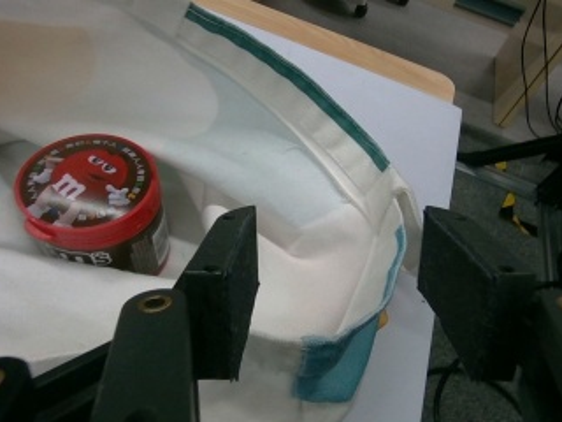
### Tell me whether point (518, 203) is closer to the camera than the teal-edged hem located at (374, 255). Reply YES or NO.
NO

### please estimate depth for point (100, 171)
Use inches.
7.7 in from the camera.

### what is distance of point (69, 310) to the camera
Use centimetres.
18.5 cm.

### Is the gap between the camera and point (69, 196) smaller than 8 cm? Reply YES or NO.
NO

